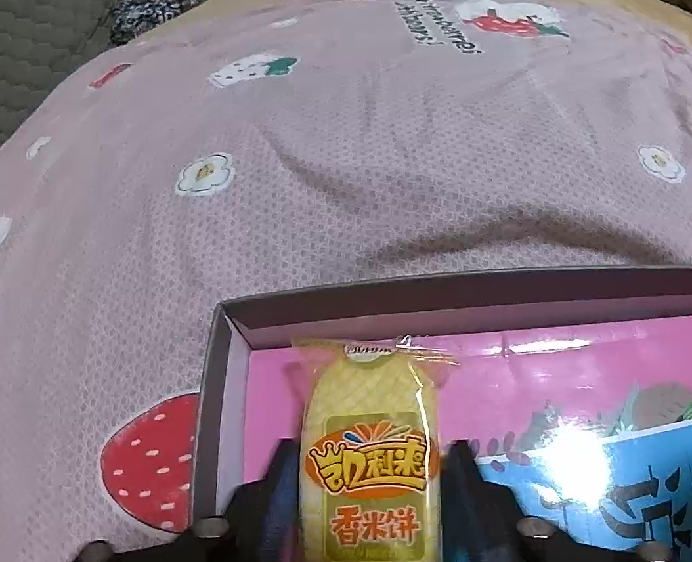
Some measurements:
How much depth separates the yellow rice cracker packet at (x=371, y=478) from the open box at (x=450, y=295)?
The open box at (x=450, y=295) is farther by 3.9 cm.
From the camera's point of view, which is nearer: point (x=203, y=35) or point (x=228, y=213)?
Point (x=228, y=213) is nearer the lens.
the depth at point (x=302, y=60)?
Approximately 30.1 cm.
